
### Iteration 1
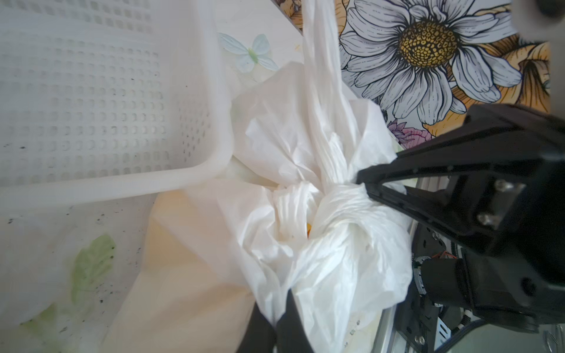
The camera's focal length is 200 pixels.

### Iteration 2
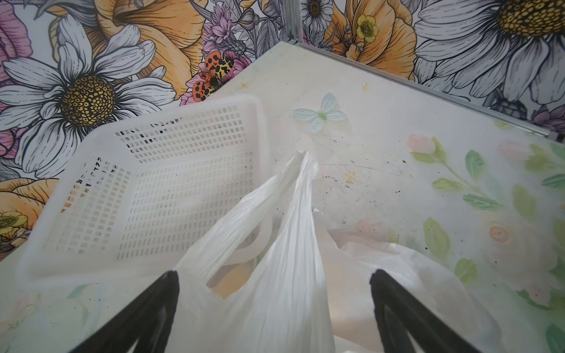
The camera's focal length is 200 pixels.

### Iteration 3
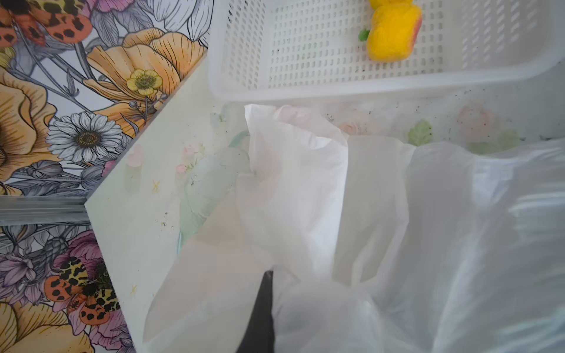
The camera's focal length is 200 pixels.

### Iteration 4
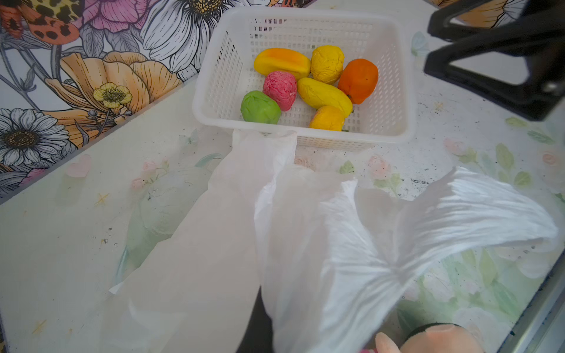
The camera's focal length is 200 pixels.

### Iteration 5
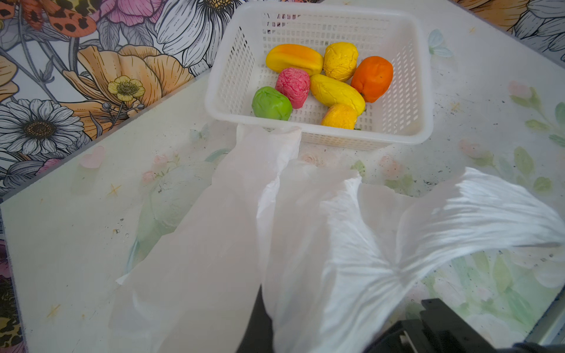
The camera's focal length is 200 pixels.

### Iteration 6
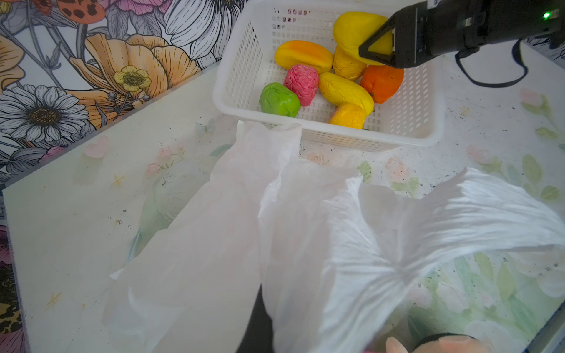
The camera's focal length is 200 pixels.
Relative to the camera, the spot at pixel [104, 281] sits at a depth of 335 mm.
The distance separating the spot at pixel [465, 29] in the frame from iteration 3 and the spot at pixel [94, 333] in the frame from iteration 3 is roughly 771 mm.
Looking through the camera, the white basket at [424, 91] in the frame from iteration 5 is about 304 mm away.
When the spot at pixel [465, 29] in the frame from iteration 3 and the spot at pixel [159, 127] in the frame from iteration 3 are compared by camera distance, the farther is the spot at pixel [159, 127] in the frame from iteration 3.
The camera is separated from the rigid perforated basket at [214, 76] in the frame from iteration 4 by 364 mm.
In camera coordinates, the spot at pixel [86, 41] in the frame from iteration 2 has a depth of 354 mm.
